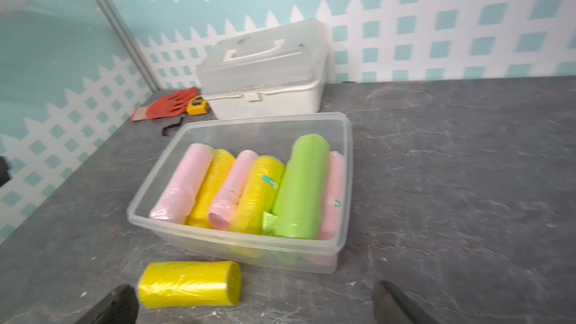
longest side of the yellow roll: 13.7 cm
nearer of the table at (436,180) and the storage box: The storage box
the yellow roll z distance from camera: 30.2 cm
